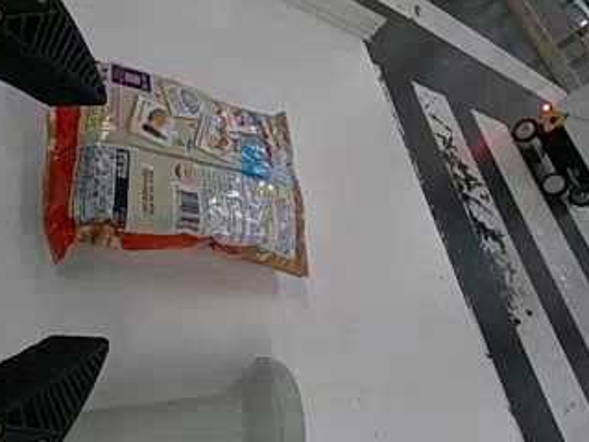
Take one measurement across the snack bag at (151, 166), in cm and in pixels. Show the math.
True span ≈ 19.6 cm
Opposite edges: (49, 160), (294, 175)
Apparent span = √((294 - 49)² + (175 - 160)²) = 245 px
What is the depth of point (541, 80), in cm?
490.5
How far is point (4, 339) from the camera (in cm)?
22.8
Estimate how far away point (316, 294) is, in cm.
37.3
